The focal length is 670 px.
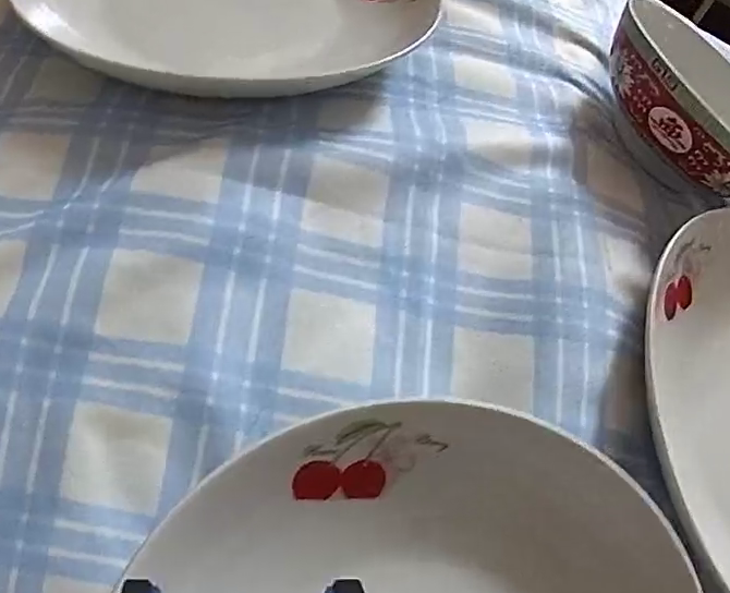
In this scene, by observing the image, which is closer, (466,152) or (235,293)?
(235,293)

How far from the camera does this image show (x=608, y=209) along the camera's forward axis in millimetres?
270

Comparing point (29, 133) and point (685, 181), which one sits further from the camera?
point (685, 181)

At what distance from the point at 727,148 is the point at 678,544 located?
0.169 m

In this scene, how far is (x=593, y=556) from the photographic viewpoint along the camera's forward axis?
18.7 centimetres

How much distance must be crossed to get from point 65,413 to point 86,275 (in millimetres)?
45

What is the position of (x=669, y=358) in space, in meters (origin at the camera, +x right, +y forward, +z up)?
(0.122, 0.249, -0.019)

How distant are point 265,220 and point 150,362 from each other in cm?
6.2

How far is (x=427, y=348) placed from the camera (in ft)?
0.733

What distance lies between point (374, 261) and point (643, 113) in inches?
5.94

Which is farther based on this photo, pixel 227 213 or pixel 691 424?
pixel 691 424

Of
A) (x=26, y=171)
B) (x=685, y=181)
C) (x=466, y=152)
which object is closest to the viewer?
(x=26, y=171)

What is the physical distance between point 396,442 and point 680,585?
0.100 meters

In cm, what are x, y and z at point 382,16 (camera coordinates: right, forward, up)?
(1.3, 29.7, 13.1)

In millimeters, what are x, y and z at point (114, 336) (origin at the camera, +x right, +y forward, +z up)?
(-74, 191, -11)

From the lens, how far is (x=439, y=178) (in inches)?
9.99

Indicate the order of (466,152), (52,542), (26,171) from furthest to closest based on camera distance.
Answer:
(466,152) → (26,171) → (52,542)

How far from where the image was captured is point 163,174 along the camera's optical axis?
219mm

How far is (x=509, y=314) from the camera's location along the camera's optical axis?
0.777 feet

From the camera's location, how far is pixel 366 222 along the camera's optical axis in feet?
0.778

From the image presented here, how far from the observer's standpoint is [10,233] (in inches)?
7.89

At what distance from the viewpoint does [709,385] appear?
0.834 ft

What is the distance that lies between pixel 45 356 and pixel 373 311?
4.16 inches
